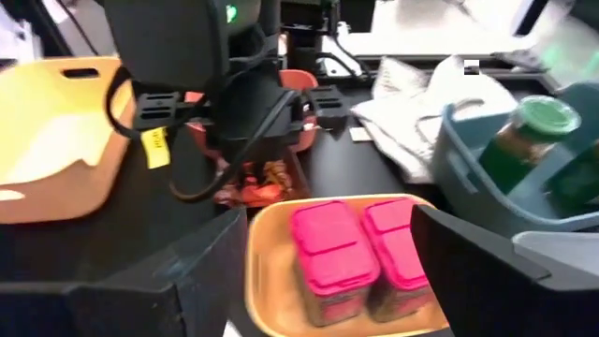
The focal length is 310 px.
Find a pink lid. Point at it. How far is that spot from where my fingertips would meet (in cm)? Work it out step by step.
Where the fingertips would meet: at (329, 220), depth ≈ 10.9 cm
Pink lid: at (335, 254), depth ≈ 20.3 cm
Ahead = object depth − fingertip depth = 20.3 − 10.9 = 9.4 cm
Right of the fingertips ≈ 1.3 cm
Down from the fingertips ≈ 3.8 cm
Distance = √(ahead² + right² + down²) = √(9.4² + 1.3² + 3.8²) = 10.2 cm
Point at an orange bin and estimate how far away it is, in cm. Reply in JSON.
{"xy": [273, 299], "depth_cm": 26.0}
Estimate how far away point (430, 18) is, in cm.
251.1
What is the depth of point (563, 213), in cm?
30.8
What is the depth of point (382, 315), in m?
0.23
